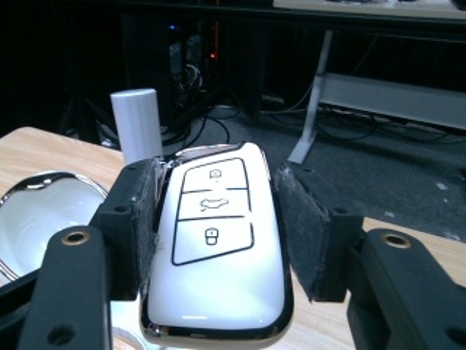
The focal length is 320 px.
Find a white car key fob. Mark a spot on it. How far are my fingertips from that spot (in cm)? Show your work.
Where the fingertips would meet: at (215, 193), depth ≈ 11.2 cm
White car key fob: at (219, 299), depth ≈ 8.0 cm
Ahead = object depth − fingertip depth = 8.0 − 11.2 = -3.2 cm
Right of the fingertips ≈ -0.1 cm
Down from the fingertips ≈ 2.5 cm
Distance = √(ahead² + right² + down²) = √((-3.2)² + (-0.1)² + 2.5²) = 4.1 cm
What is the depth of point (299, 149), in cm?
162.4
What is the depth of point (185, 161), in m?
0.135
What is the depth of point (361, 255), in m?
0.070
